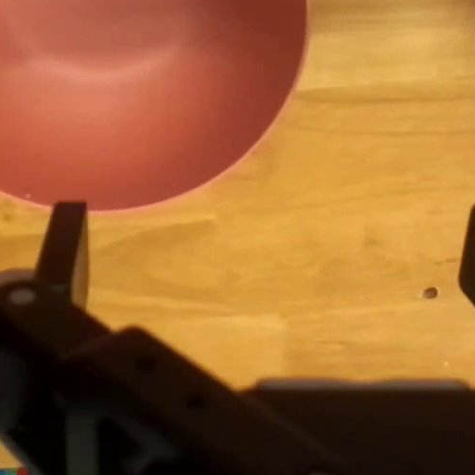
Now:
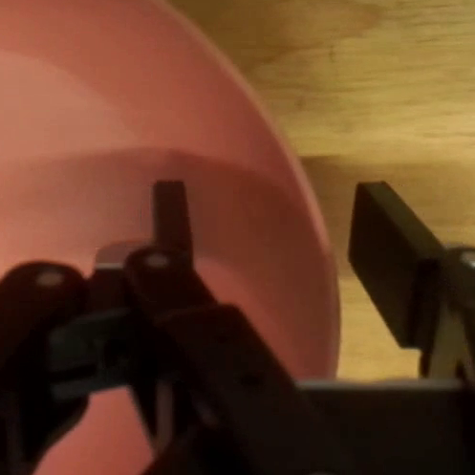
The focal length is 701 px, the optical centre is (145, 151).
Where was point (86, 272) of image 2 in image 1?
[154, 20]
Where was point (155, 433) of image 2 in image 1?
on the gripper
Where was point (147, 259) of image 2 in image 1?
on the gripper
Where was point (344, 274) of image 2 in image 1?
[312, 13]
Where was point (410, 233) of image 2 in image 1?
on the gripper
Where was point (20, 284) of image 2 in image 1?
on the gripper
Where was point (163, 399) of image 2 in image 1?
on the gripper
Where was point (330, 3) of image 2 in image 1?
out of view
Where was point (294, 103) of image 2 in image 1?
out of view
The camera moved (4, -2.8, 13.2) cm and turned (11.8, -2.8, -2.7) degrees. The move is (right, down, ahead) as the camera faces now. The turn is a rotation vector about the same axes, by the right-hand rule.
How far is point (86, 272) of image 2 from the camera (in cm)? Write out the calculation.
In image 1: (154, 20)
Lens distortion: small
Without the rotation = (154, 20) rotated by (-11.8, 2.8, 2.7) degrees = (191, 167)
Disparity in x = 191 - 86 = 105 px
Pixels from centre = 191 - 145 = 46 px
Depth = (focal length × move right - pixels from centre × move ahead) / disparity = (701 × 4 - 46 × 13.2) / 105 = (2804 - 607.2) / 105 = 2196.8 / 105 = 20.9 cm
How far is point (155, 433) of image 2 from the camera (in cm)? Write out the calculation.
In image 1: it moves with the camera, so can't triangulate
Depth ≈ 11.1 cm
